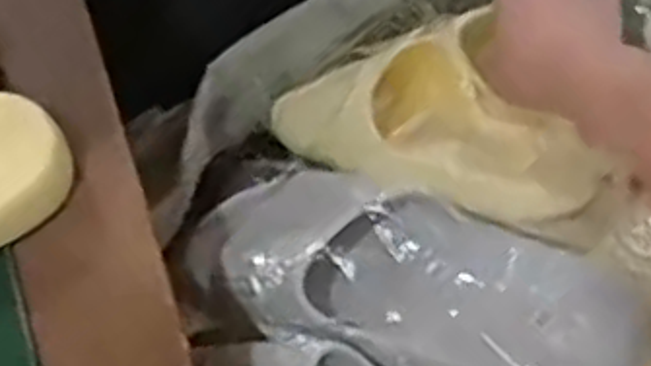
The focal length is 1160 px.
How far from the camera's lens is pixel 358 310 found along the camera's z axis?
0.603 metres

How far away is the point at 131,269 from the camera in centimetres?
55.6

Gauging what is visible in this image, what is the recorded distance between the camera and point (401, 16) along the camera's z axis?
2.667ft

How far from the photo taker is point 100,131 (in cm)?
60.4

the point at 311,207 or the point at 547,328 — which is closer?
the point at 547,328

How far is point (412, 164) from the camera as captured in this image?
687mm

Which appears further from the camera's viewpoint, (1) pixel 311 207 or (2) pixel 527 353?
(1) pixel 311 207

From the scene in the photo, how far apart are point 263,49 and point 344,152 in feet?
0.475

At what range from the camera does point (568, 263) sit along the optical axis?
60.5 centimetres

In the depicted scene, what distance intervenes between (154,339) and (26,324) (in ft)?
0.196

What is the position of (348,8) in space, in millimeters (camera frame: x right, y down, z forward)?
(17, -123, 828)

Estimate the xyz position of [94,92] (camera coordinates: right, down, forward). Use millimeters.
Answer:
(-120, -47, 619)

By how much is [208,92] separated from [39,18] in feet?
0.521

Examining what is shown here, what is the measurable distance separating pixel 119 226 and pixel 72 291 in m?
0.039

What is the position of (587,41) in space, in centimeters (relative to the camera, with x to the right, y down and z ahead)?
(13.7, -7.4, 59.9)

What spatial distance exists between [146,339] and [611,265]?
27.1cm

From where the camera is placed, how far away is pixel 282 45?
2.700 feet

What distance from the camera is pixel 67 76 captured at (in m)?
0.624

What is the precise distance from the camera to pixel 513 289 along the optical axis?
0.602 meters

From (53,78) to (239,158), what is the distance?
22.1 centimetres
